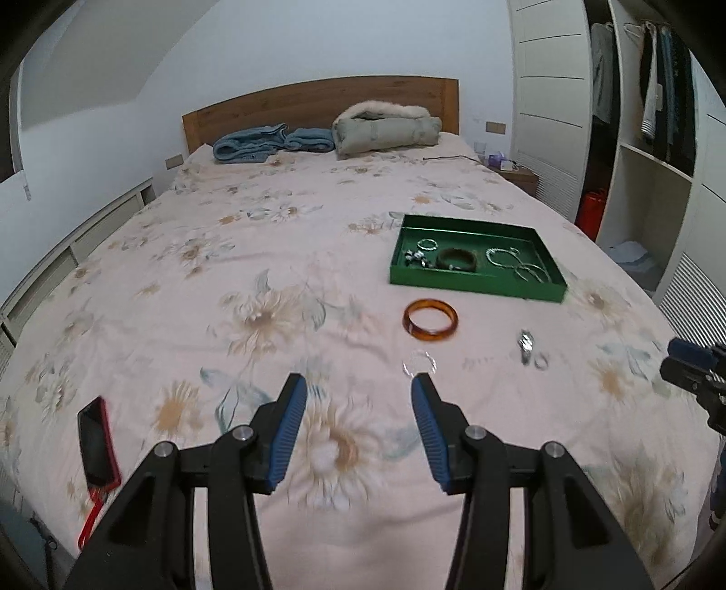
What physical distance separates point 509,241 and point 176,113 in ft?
7.195

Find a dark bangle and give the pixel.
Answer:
(457, 260)

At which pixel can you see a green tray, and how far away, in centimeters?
(477,282), 40.2 centimeters

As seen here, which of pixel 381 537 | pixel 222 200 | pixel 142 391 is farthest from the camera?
pixel 222 200

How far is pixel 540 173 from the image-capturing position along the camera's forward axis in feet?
4.591

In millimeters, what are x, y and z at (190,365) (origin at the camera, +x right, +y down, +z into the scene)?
(-231, 82, 325)

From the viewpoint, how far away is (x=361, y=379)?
30.7 centimetres

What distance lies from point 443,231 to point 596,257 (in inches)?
15.27

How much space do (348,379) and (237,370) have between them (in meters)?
0.141

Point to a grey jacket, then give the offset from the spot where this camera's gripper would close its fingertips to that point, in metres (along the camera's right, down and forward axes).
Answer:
(386, 129), offset (0.129, -0.883, 1.018)

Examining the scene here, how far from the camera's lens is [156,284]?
502 millimetres

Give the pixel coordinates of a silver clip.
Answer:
(525, 345)

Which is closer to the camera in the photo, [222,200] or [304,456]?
[304,456]

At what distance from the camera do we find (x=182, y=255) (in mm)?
597

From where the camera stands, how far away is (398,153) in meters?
1.209

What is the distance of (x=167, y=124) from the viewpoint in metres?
1.347

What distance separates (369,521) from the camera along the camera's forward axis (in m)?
0.187

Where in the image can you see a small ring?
(541,362)

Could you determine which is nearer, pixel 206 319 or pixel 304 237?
pixel 206 319

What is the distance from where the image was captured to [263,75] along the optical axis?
125.0 cm

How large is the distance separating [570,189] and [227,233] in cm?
170.9

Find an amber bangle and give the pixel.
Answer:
(430, 319)

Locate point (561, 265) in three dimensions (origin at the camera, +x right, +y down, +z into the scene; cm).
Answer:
(40.3, -8.0, 44.5)
